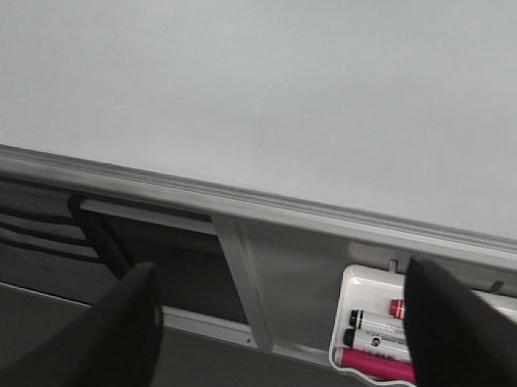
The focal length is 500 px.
To reach the white marker tray near <369, 288>, the hand has to go right.
Seen from the camera, the white marker tray near <369, 288> lies at a depth of 416 mm.
